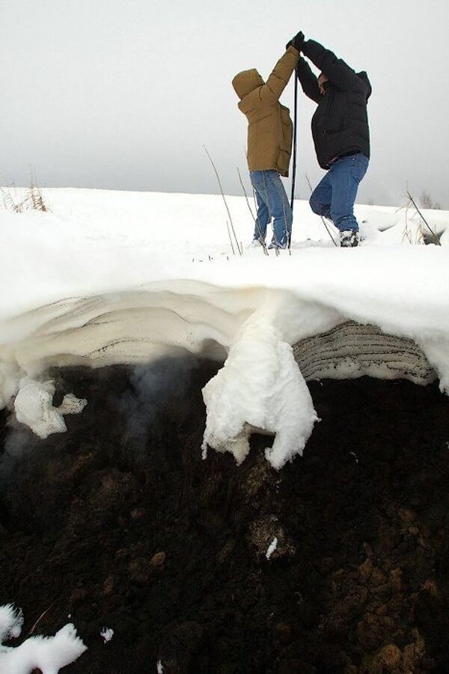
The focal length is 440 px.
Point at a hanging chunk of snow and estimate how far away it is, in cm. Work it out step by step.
Location: (258, 395)
Edge pixels: (260, 310), (273, 467)
Apparent size = sqrt((273 - 260)^2 + (467 - 310)^2) = 158 px
True size: about 84.9 cm
Depth = focal length * true size / apparent size = 440 * 84.9 / 158 = 236.4 cm
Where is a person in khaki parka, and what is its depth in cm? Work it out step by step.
Location: (269, 144)
Edge pixels: (271, 247), (292, 40)
Apparent size = sqrt((292 - 271)^2 + (247 - 40)^2) = 208 px
True size: about 206.5 cm
Depth = focal length * true size / apparent size = 440 * 206.5 / 208 = 436.8 cm
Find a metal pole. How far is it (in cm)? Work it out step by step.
Location: (295, 141)
Edge pixels: (292, 210), (295, 68)
Apparent size = sqrt((295 - 292)^2 + (210 - 68)^2) = 142 px
True size: about 140.8 cm
Depth = focal length * true size / apparent size = 440 * 140.8 / 142 = 436.3 cm
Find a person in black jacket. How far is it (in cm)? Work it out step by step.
Location: (337, 134)
Edge pixels: (328, 50), (347, 244)
Apparent size = sqrt((347 - 328)^2 + (244 - 50)^2) = 195 px
True size: about 177.0 cm
Depth = focal length * true size / apparent size = 440 * 177.0 / 195 = 399.4 cm
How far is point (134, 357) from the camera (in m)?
3.23
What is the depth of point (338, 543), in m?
2.20
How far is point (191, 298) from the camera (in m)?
2.89
